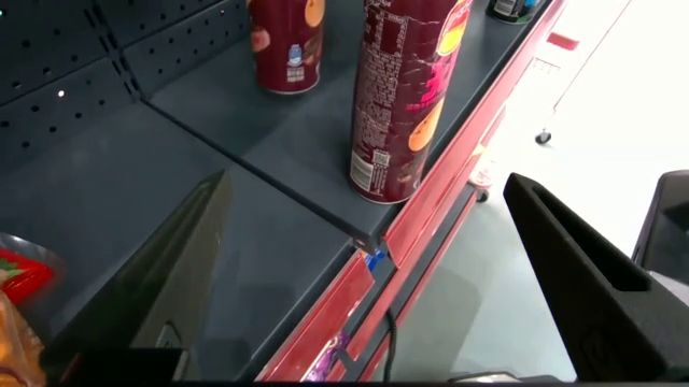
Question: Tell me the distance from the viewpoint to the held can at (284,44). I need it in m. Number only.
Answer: 0.301

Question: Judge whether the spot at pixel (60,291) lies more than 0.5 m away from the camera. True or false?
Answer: false

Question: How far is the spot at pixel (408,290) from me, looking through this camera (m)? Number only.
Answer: 1.091

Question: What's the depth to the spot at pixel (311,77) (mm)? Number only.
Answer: 340

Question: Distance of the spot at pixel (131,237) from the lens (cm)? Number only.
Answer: 28.0

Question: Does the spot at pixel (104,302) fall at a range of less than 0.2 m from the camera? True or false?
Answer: true

